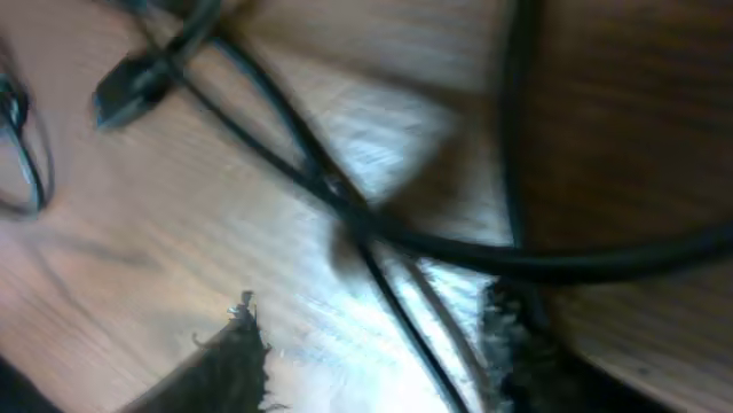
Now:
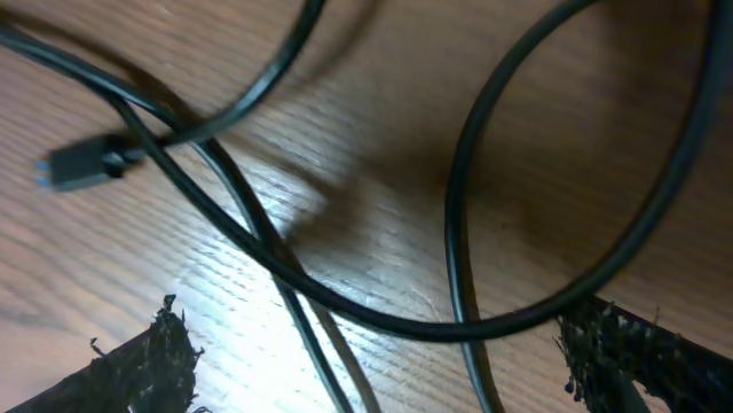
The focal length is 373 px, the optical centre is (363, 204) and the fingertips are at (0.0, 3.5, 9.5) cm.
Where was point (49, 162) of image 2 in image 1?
[98, 96]
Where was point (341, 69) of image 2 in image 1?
out of view
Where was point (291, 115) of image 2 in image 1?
out of view
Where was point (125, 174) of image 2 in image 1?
[167, 97]
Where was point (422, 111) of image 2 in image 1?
out of view
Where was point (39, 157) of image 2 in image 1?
[95, 91]
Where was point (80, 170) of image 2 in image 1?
[123, 97]
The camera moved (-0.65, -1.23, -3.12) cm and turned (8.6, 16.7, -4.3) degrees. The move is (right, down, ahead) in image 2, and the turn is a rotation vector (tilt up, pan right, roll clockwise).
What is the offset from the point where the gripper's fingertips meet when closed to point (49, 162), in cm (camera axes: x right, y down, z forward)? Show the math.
In image 1: (98, 96)
Lens distortion: small
With the camera's turn undone = (98, 96) rotated by (-8.6, -16.7, 4.3) degrees = (-86, 102)
Parallax in x = -86 - 49 = -135 px
Pixels from centre = -86 - 363 = -449 px
Depth = (focal length * move right - pixels from centre * move ahead) / parallax = (373 * (-0.65) - (-449) * (-3.12)) / (-135) = (-242.45 - 1400.88) / (-135) = -1643.33 / (-135) = 12.2 cm
Right of the camera = (x - centre x) * depth / focal length = (49 - 363) * 12.2 / 373 = -10.3 cm
Down from the camera = (y - centre y) * depth / focal length = (162 - 204) * 12.2 / 373 = -1.4 cm
From the fingertips = (right, down, depth) - fingertips = (-10.3, -1.4, 12.2) - (0.0, 3.5, 9.5) = (-10.3, -4.9, 2.7) cm
Would closing now pinch that exact spot? no
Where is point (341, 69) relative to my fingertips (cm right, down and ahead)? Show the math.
In image 1: out of view, so can't triangulate
Depth by eye: about 11.2 cm
Right of the camera = (x - centre x) * depth / focal length = (341 - 363) * 11.2 / 373 = -0.7 cm
Down from the camera = (y - centre y) * depth / focal length = (69 - 204) * 11.2 / 373 = -4.1 cm
From the fingertips = (right, down, depth) - fingertips = (-0.7, -4.1, 11.2) - (0.0, 3.5, 9.5) = (-0.7, -7.6, 1.7) cm
Would closing now pinch that exact spot? no
